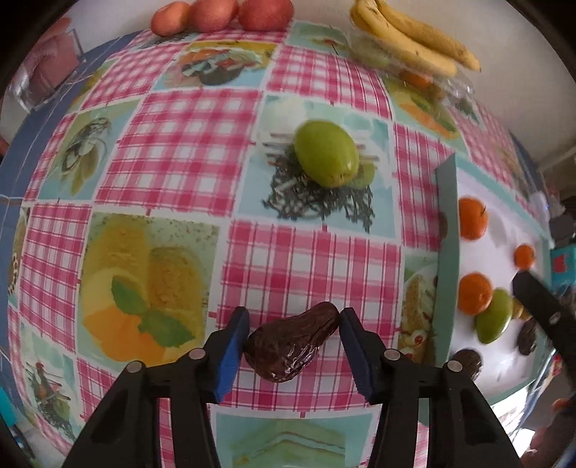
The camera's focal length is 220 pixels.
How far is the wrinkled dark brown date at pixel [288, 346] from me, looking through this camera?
Roughly 9.9 cm
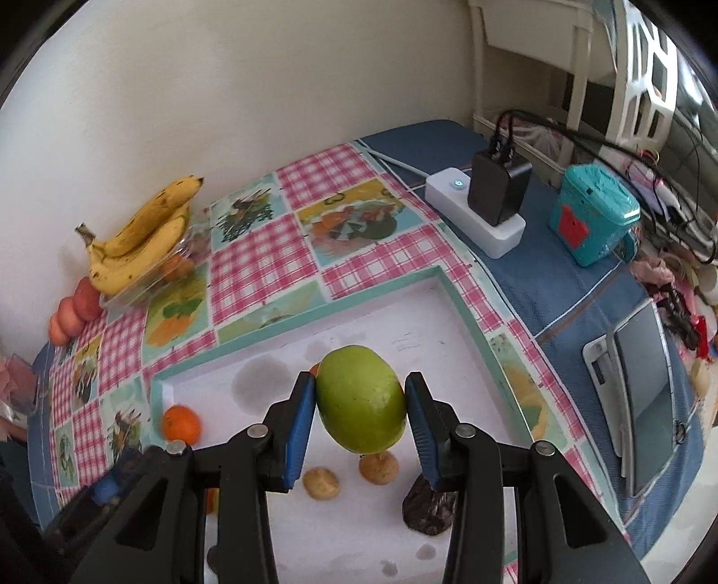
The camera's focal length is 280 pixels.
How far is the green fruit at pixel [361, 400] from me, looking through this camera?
Roughly 10.5 cm
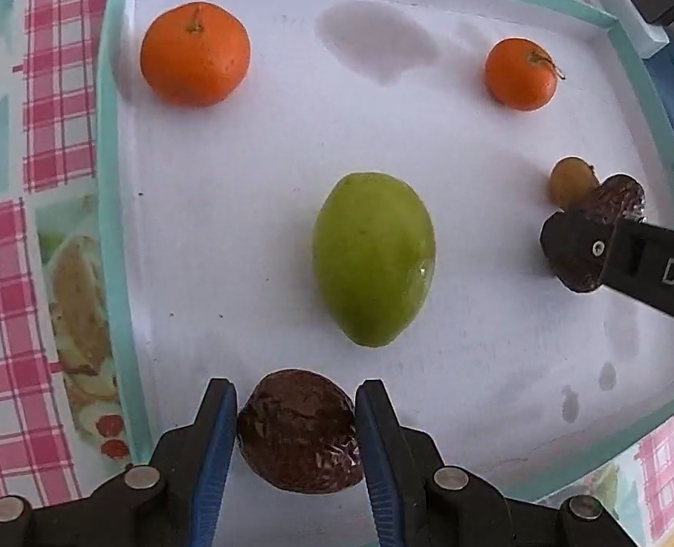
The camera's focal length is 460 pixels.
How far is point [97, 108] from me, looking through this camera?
Roughly 11.8 cm
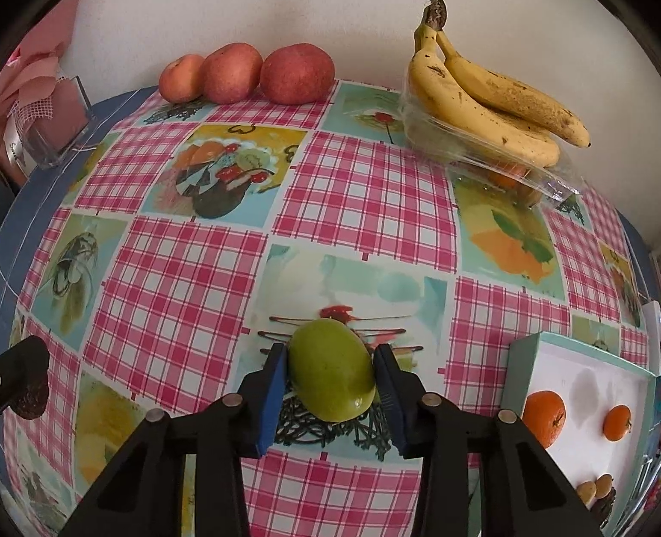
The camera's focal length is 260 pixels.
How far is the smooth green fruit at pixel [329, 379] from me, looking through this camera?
Roughly 10.2 cm
